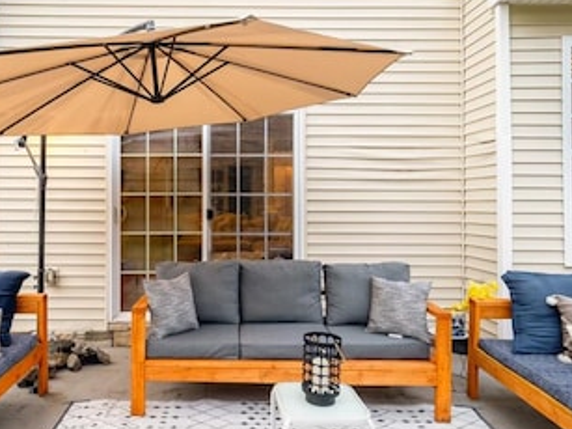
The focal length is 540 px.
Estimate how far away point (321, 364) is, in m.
2.584
